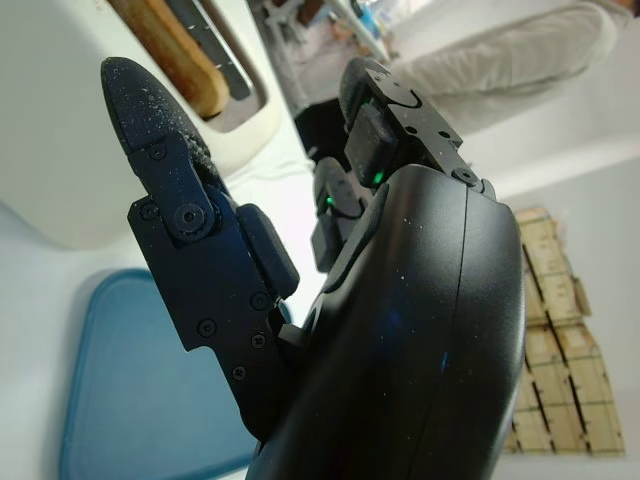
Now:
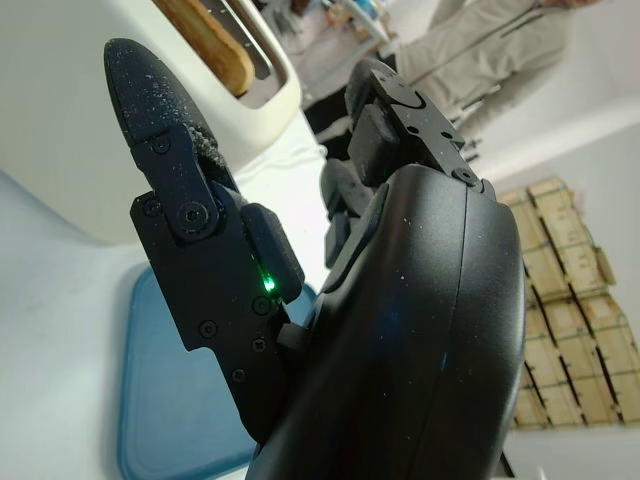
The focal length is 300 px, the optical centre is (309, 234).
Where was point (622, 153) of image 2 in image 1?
[606, 188]
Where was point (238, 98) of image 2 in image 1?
[207, 120]
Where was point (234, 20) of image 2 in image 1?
[216, 38]
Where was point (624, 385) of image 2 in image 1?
[594, 415]
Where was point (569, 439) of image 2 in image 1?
[537, 465]
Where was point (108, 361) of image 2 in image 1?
[56, 371]
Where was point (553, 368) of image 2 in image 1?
[526, 393]
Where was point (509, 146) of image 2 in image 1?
[498, 172]
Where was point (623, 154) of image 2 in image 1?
[607, 189]
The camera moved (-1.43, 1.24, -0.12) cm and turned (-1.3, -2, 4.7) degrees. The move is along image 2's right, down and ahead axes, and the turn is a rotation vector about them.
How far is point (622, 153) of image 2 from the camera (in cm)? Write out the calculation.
Match in image 1: (606, 188)
Lens distortion: too large to triangulate
Depth by eye ≈ 214.9 cm
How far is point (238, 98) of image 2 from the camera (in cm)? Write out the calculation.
Match in image 1: (207, 120)
Lens distortion: small
Without the rotation = (207, 120) rotated by (1.3, 2, -4.7) degrees = (209, 122)
Disparity in x = 209 − 238 = -29 px
Pixels from centre = 209 − 309 = -100 px
Depth = (focal length × move right − pixels from centre × move ahead) / disparity = (300 × (-1.43) − (-100) × (-0.12)) / (-29) = (-429 − 12) / (-29) = -441 / (-29) = 15.2 cm
